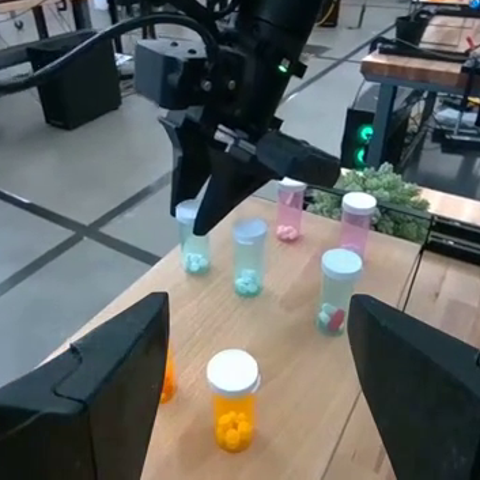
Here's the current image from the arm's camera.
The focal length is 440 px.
- checking depth order, the pink bottle at 288,214 or the white cap at 231,369 nearer the camera?
- The white cap
- Please compute the straight-line distance between the pink bottle at 288,214 and the white cap at 231,369. A rough figure will do. Say it as you would aloud.
- Twenty-one centimetres
- width check, the white cap at 231,369 vs 7 centimetres: is it wider
- Nope
